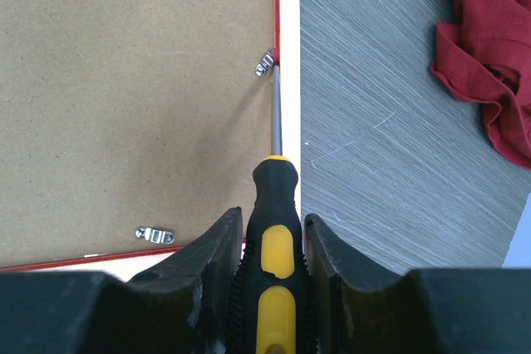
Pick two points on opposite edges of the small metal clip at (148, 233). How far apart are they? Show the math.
Real size: about 2.4 cm
Opposite edges: (135, 231), (173, 239)
Apparent size = sqrt((173 - 135)^2 + (239 - 231)^2) = 39 px
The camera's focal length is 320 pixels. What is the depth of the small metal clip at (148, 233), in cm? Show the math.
Distance from the camera = focal length * real size / apparent size = 320 * 2.4 / 39 = 19.7 cm
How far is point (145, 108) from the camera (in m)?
0.19
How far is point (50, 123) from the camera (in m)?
0.17
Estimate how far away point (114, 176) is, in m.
0.19
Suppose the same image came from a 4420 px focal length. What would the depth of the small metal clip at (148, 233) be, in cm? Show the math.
Distance from the camera = focal length * real size / apparent size = 4420 * 2.4 / 39 = 272.0 cm
